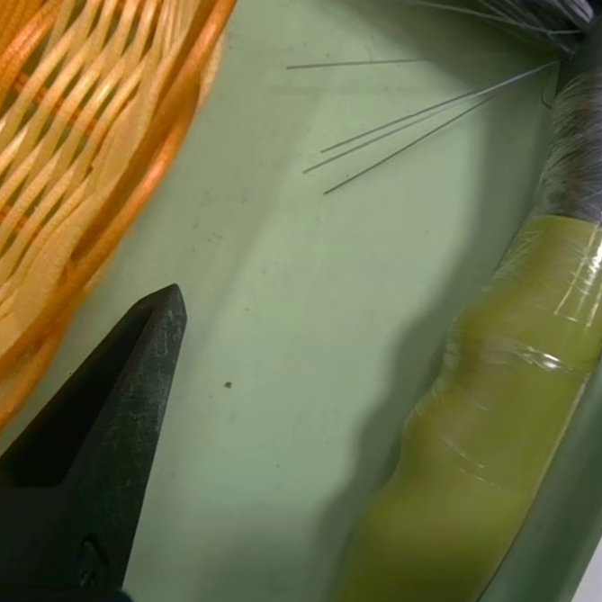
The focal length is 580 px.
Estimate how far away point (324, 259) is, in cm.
12.9
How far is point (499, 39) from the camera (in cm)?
13.1
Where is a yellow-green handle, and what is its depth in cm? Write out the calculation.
Pixel: (444, 516)
Edges: (417, 406), (546, 467)
Apparent size = sqrt((546 - 417)^2 + (467 - 406)^2) = 143 px
True size: about 2.6 cm
Depth = focal length * true size / apparent size = 580 * 2.6 / 143 = 10.5 cm
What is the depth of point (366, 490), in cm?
13.0
